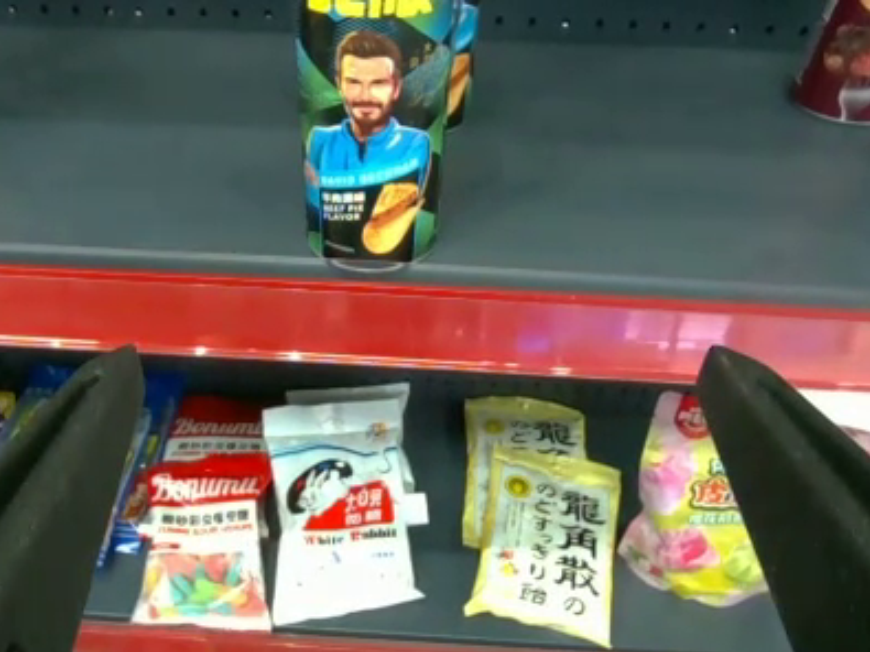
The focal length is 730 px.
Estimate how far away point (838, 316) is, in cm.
34.7
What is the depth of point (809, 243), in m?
0.376
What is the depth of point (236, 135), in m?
0.449
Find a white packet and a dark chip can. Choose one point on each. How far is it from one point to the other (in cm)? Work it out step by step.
White packet: at (331, 441), depth ≈ 74.8 cm
Dark chip can: at (375, 42), depth ≈ 27.0 cm
Gap in the image plane ≈ 17.8 cm
Depth gap = 74.8 - 27.0 = 47.8 cm
Distance = √(gap in the image plane² + depth gap²) = √(17.8² + 47.8²) = 51.0 cm
